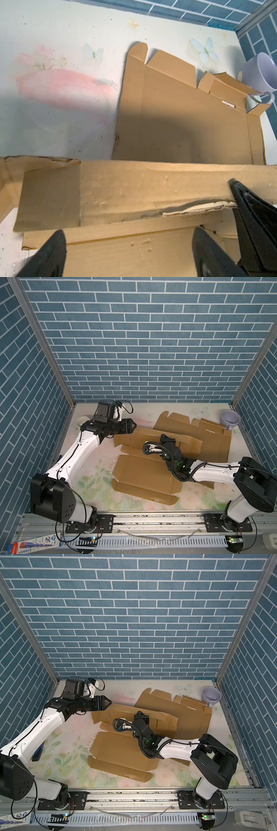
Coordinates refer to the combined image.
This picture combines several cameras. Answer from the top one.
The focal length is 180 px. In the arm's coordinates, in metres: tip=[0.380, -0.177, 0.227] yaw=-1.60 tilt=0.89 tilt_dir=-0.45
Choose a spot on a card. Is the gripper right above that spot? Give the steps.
Card: pixel (142, 187)
Spot straight below the gripper: (95, 224)
Gap right in the image ≈ 0.042 m
Gap up in the image ≈ 0.025 m
Image right, in the arm's axes = (cos(yaw), sin(yaw)) = (cos(-1.60), sin(-1.60)) = (-0.029, -1.000)
Image up, in the arm's axes = (-sin(yaw), cos(yaw)) = (1.000, -0.029)
Move = gap right * image right + gap up * image up = 0.042 * (-0.029, -1.000) + 0.025 * (1.000, -0.029) = (0.024, -0.043) m
Goal = tip + move = (0.380, -0.177) + (0.024, -0.043) = (0.404, -0.220) m
Distance to move = sqrt(0.024^2 + (-0.043)^2) = 0.049 m
Lined up (within 0.02 m)? 0.049 >= 0.02, so no
